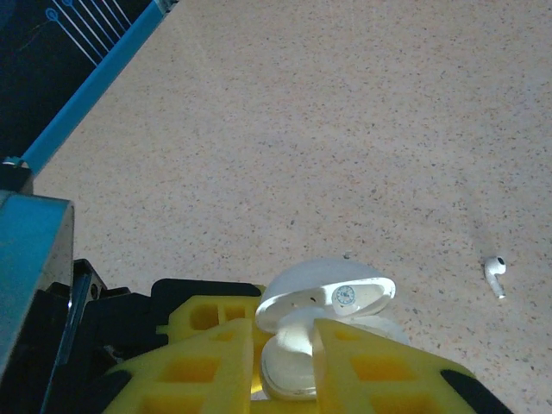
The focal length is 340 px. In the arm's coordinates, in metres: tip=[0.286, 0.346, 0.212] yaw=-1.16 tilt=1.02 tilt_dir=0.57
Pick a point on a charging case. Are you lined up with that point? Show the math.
Charging case: at (321, 291)
Where the gripper would land if it went straight down: (295, 345)
Gap right in the image ≈ 0.010 m
Gap up in the image ≈ 0.014 m
Image right, in the arm's axes = (cos(yaw), sin(yaw)) = (cos(-1.16), sin(-1.16)) = (0.399, -0.917)
Image up, in the arm's axes = (-sin(yaw), cos(yaw)) = (0.917, 0.399)
Move = gap right · image right + gap up · image up = 0.010 · (0.399, -0.917) + 0.014 · (0.917, 0.399) = (0.017, -0.004) m
Target = tip + move = (0.286, 0.346) + (0.017, -0.004) = (0.303, 0.342) m
Length of the move = √(0.017² + (-0.004)²) = 0.017 m
Lined up (within 0.02 m)? 0.017 < 0.02, so yes
